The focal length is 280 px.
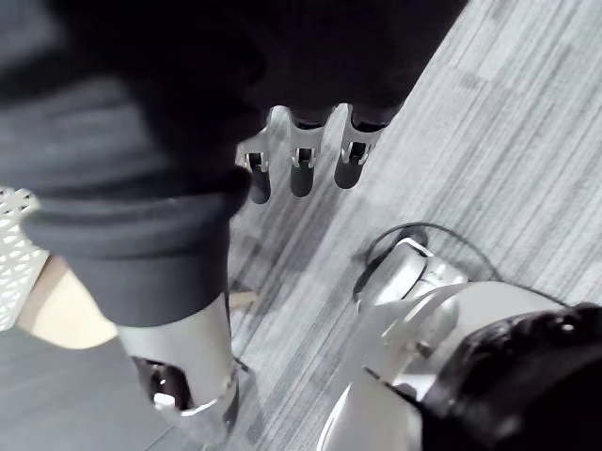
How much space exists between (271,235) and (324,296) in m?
0.18

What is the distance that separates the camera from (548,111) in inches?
19.86

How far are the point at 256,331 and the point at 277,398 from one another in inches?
5.97

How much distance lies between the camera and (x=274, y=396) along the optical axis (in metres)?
0.63

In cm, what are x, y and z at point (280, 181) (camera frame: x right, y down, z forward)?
(-2.7, -12.4, 64.3)

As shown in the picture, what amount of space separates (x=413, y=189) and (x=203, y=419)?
22.61 inches

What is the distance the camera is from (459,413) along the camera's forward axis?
0.12 metres

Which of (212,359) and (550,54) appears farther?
(550,54)

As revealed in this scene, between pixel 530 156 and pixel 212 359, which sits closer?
pixel 212 359

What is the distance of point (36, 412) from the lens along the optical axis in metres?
0.35

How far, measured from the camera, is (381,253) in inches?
22.59

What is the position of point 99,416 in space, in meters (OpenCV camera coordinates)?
(-0.270, 0.252, 0.394)

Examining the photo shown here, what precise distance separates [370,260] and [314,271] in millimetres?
118

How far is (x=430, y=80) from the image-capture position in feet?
1.85

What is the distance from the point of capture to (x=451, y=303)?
19.6 cm

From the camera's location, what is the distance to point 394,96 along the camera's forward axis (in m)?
0.08

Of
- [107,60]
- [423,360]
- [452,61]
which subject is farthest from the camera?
[452,61]

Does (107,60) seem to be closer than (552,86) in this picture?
Yes

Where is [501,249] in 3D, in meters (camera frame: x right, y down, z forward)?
(0.379, 0.023, 0.514)

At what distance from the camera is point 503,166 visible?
0.52 meters

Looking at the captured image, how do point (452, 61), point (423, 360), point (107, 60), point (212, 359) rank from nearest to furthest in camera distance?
point (107, 60) → point (212, 359) → point (423, 360) → point (452, 61)

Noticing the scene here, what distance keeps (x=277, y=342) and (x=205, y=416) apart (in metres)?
0.59

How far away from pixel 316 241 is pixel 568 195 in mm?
455
